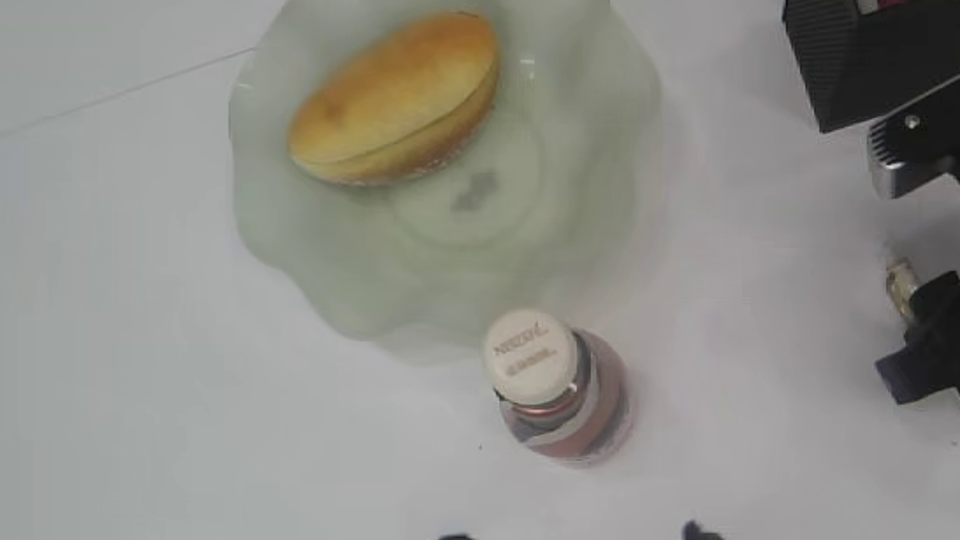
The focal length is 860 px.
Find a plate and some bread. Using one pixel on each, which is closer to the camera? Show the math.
Plate: pixel (443, 248), depth ~ 47.4 cm
Bread: pixel (400, 108), depth ~ 42.6 cm
Depths: 42.6 < 47.4
Closer to the camera: bread
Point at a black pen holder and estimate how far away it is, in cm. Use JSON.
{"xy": [872, 62], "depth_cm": 39.2}
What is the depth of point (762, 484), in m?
0.43
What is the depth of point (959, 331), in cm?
32.5
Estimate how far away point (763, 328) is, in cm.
44.4
